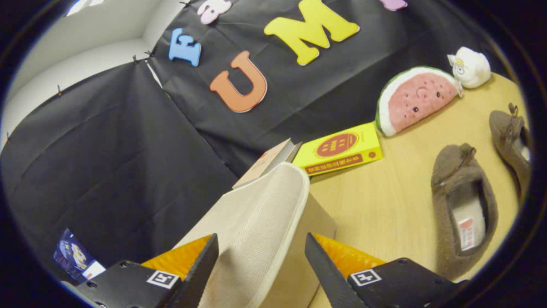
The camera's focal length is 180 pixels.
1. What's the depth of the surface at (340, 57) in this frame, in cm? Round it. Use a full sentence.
The distance from the camera to the surface at (340, 57) is 62 cm.
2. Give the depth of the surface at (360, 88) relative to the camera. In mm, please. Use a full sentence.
From where the picture was taken, the surface at (360, 88) is about 652 mm away.
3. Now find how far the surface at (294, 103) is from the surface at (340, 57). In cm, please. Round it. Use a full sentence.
A string stretched from the surface at (340, 57) to the surface at (294, 103) would measure 34 cm.
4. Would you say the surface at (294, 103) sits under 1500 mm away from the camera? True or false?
true
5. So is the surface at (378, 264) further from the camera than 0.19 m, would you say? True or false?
false
